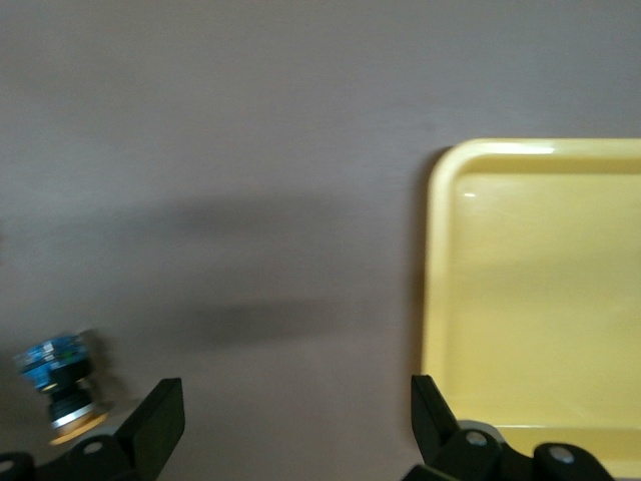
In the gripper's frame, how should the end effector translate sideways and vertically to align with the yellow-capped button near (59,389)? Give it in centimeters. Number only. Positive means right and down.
(-19.3, +7.0)
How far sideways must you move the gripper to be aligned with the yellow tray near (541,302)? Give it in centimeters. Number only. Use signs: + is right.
+19.1
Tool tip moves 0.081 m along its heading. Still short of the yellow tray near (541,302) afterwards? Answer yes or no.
Yes
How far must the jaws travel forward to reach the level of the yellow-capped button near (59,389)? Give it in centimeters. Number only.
12.9
